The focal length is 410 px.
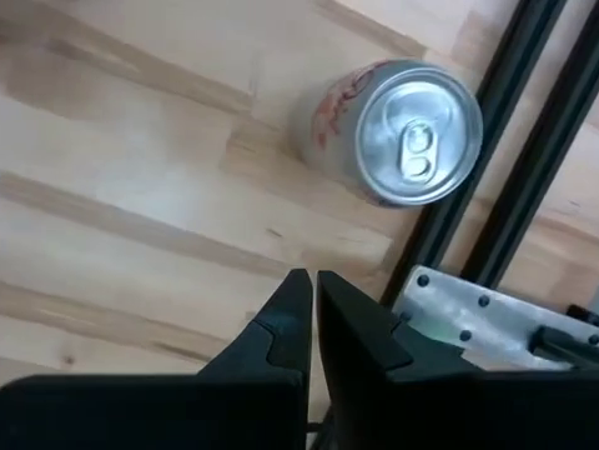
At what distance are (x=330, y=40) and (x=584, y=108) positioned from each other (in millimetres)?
188

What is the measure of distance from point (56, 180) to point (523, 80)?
31.7 centimetres

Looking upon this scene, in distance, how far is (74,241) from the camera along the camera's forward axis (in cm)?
26.8

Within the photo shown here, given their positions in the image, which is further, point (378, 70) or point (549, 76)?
point (549, 76)

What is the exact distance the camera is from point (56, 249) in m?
0.27

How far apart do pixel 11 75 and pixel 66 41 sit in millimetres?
39

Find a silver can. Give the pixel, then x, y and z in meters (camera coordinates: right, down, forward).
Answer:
[404, 131], at (0.042, -0.037, 0.164)

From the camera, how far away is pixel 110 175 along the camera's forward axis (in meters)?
0.26

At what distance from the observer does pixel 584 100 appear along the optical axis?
0.951 ft

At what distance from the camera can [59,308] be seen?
10.98 inches

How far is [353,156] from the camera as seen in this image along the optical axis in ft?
0.54

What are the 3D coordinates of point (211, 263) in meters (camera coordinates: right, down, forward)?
(-0.063, 0.027, 0.290)

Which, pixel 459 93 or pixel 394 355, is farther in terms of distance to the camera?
pixel 459 93

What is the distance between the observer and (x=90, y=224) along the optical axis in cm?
26.8

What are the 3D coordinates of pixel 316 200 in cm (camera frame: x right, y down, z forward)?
(1.2, -1.7, 29.2)

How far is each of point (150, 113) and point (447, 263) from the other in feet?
0.80

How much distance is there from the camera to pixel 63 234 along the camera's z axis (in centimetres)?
26.6
